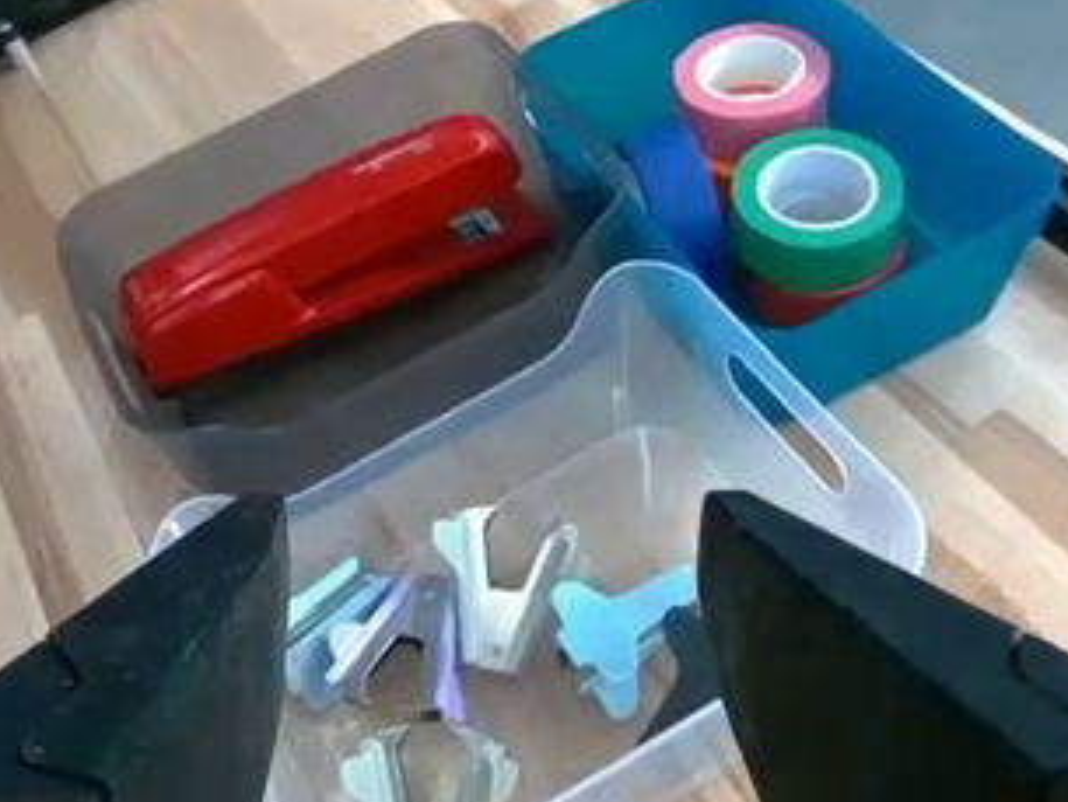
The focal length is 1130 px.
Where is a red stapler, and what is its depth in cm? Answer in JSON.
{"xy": [327, 253], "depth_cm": 44.6}
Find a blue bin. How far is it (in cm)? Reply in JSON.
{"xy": [943, 183], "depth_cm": 42.1}
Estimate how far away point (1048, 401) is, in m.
0.399
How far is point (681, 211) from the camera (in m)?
0.418
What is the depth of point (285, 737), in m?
0.386
